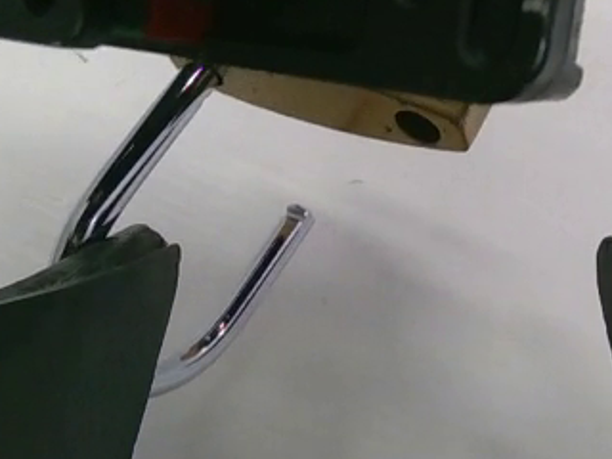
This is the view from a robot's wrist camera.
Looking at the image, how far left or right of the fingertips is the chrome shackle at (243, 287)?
4.3 cm to the left

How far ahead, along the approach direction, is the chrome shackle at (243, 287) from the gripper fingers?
~3.3 cm

